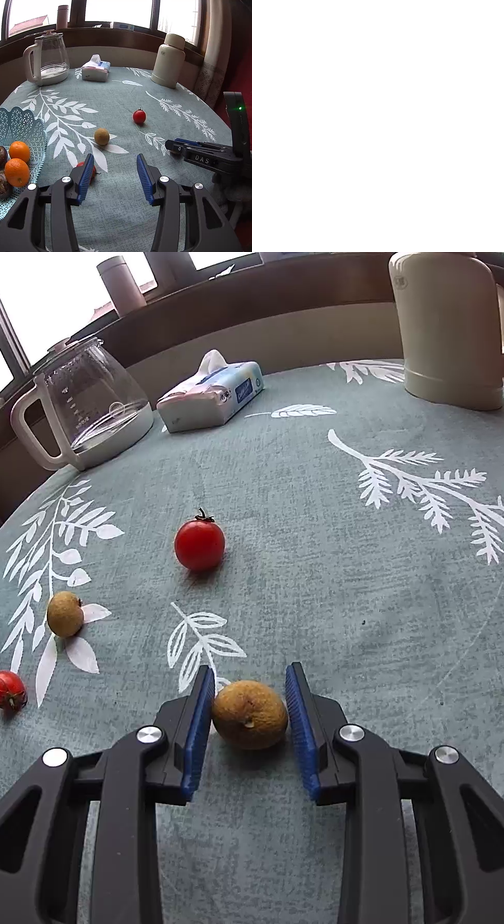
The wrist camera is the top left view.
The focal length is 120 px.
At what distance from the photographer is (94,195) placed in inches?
5.23

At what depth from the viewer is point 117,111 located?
28.3 cm

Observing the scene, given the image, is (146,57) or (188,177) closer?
(188,177)

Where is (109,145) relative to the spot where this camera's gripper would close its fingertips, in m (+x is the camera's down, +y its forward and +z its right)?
(-0.002, 0.076, -0.016)

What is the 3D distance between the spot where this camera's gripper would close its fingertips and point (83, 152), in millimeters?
78

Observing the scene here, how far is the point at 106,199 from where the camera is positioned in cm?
13.2

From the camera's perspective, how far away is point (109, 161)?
182 millimetres

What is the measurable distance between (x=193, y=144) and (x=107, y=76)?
356mm

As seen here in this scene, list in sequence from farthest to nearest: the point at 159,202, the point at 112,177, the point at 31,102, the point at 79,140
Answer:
the point at 31,102 > the point at 79,140 > the point at 112,177 > the point at 159,202

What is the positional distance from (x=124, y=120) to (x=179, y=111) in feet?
0.614

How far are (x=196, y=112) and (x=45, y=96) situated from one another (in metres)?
0.488

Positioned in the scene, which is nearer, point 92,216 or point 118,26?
point 92,216

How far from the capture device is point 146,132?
0.246 metres

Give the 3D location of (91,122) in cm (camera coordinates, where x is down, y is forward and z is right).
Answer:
(-0.7, 23.8, -7.0)

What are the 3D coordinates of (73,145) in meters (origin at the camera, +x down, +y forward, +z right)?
(0.034, 0.188, -0.090)

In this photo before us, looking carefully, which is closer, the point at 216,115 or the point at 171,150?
the point at 171,150

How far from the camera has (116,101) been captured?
0.312 meters

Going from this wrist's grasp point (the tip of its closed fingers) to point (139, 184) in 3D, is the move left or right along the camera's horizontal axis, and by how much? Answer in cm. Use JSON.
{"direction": "right", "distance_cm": 3.3}

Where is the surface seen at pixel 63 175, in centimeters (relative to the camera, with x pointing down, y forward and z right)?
(7.2, 14.6, -8.9)

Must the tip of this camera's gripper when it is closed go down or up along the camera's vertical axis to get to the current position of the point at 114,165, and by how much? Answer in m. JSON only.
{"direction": "down", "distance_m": 0.026}

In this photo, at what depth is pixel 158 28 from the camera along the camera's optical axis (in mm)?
658

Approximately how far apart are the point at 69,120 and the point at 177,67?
0.462 m

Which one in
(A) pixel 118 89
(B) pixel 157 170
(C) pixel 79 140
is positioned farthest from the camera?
(A) pixel 118 89

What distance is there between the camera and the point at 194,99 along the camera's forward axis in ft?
1.437

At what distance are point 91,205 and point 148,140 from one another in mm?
157

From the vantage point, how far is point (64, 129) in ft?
0.686

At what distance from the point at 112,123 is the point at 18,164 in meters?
0.191
